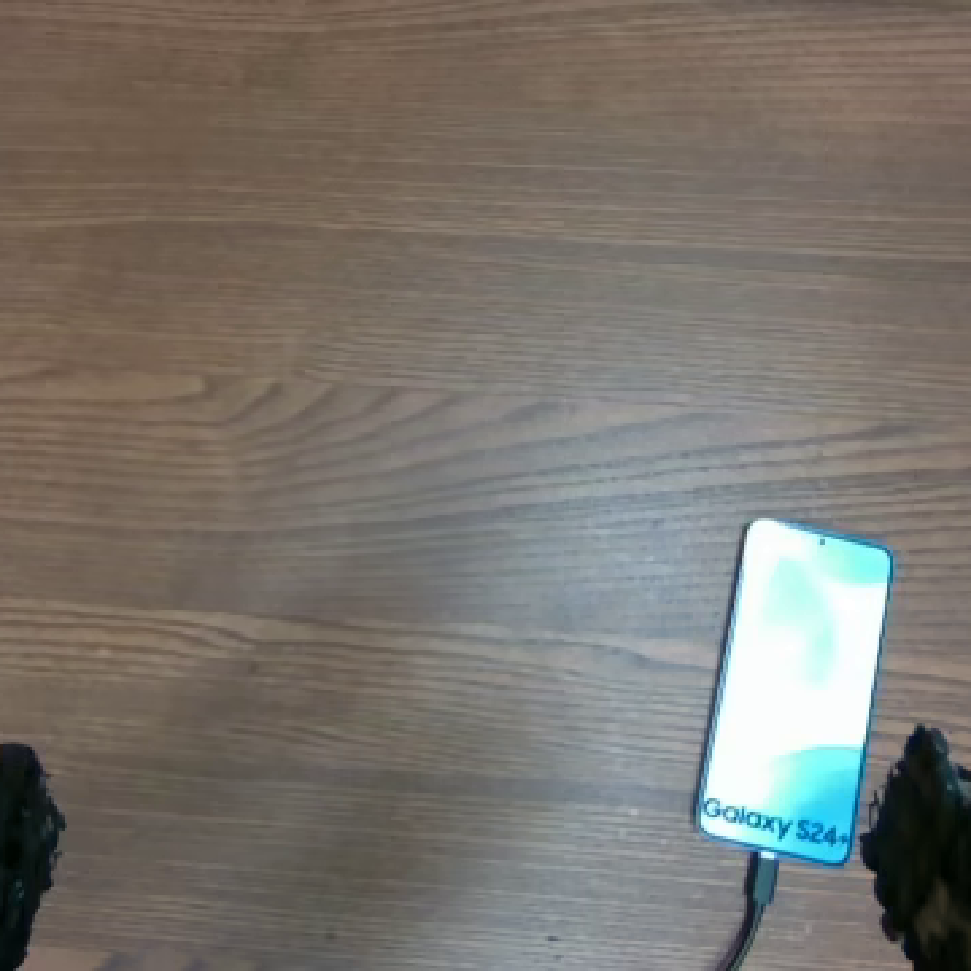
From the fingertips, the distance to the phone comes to 37.5 cm.
